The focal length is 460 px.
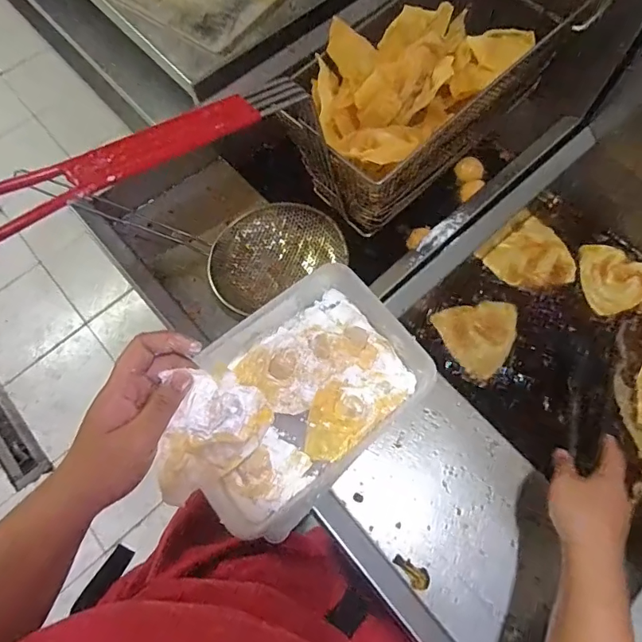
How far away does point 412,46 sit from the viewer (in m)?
0.517

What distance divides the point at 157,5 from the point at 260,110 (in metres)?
0.599

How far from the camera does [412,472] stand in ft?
1.838

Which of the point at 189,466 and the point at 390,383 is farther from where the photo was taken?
the point at 390,383

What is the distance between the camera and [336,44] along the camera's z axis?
45.7cm

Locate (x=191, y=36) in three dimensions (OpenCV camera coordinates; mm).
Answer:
(-214, -472, 738)

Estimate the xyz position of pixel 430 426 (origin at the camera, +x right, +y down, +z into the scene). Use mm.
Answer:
(138, 131, 577)

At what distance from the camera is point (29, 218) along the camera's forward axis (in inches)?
10.66

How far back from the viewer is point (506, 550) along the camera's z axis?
523 millimetres

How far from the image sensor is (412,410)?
22.92 inches

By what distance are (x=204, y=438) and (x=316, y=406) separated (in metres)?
0.170

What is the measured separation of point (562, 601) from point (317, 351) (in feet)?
1.016

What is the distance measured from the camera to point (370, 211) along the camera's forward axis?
50.4 cm

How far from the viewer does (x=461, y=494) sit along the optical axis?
54.8 centimetres

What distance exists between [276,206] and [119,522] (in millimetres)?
905

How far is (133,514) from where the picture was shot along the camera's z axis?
1.150 metres

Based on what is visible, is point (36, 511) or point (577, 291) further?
point (577, 291)

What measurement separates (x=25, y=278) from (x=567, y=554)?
5.416ft

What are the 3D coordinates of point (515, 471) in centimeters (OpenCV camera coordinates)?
(23.2, 17.9, 55.3)

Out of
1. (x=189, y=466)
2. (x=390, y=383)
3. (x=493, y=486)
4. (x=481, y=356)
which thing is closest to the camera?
(x=189, y=466)

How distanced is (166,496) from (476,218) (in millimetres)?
461

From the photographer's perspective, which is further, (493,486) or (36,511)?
(493,486)

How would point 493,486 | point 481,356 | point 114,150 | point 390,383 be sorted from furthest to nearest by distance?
point 481,356, point 493,486, point 390,383, point 114,150
